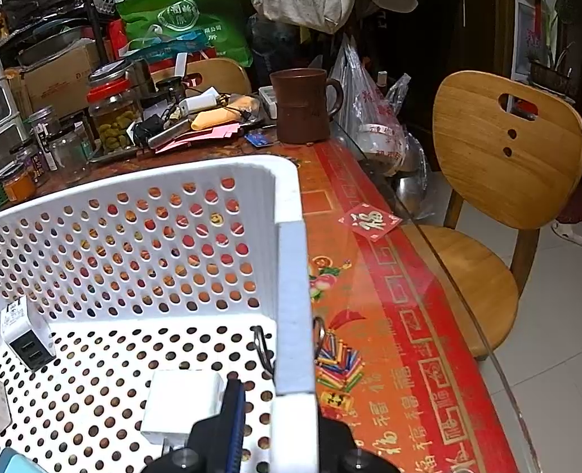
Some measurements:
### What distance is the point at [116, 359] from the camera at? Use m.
0.225 m

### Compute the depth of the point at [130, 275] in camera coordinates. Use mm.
234 mm

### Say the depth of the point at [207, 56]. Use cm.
100.2 cm

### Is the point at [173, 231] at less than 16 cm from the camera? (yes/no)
no

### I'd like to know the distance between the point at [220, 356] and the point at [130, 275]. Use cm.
8.9 cm

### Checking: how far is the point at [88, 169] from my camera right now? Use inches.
23.2 in

